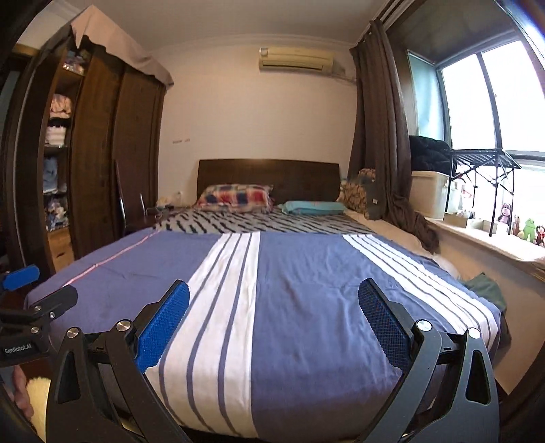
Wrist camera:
Q1. If you measured from the camera, how much farther would the spot at pixel (227, 142) be than the spot at pixel (417, 180)?
a. 3 feet
b. 10 feet
c. 20 feet
d. 5 feet
A1. a

Q2. Depth to the spot at pixel (451, 214), please. A rough figure will do.
A2. 3 feet.

Q3. Estimate the distance that separates the spot at pixel (147, 241) and the spot at pixel (314, 199).
a. 1 foot
b. 5 feet
c. 2 feet
d. 3 feet
A3. b

Q4. please estimate depth for the spot at pixel (314, 199)
a. 11 feet
b. 7 feet
A4. b

